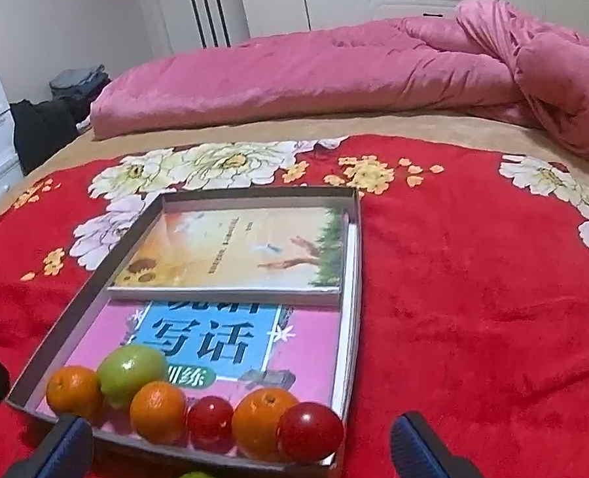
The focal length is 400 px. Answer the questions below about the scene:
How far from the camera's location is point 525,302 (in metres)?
0.274

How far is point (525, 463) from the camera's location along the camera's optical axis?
0.174 m

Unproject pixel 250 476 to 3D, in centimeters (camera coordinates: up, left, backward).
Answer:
(-11.7, 2.0, -17.3)

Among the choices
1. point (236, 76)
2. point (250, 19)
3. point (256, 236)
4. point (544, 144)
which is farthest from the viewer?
point (250, 19)

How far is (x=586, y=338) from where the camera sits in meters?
0.233

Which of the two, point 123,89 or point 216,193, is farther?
point 123,89

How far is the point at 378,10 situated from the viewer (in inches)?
88.53

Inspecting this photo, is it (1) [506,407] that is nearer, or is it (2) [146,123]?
(1) [506,407]

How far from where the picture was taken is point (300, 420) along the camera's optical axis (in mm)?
167

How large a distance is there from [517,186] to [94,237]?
0.491 meters

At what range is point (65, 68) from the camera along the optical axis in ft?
6.849

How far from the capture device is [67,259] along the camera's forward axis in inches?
15.39

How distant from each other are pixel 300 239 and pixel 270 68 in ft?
1.761

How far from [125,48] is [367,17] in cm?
178.3

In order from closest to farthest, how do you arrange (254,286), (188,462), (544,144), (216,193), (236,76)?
1. (188,462)
2. (254,286)
3. (216,193)
4. (544,144)
5. (236,76)

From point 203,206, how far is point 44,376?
0.254 m

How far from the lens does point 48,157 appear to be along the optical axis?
1456 mm

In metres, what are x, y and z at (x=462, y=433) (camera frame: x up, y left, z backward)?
(-0.108, -0.102, -0.200)

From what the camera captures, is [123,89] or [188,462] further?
[123,89]

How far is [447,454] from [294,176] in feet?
1.390

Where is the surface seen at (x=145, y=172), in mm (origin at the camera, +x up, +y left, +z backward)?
(102, 211, -549)

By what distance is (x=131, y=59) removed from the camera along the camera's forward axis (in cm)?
276.4

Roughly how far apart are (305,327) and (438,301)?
104 mm
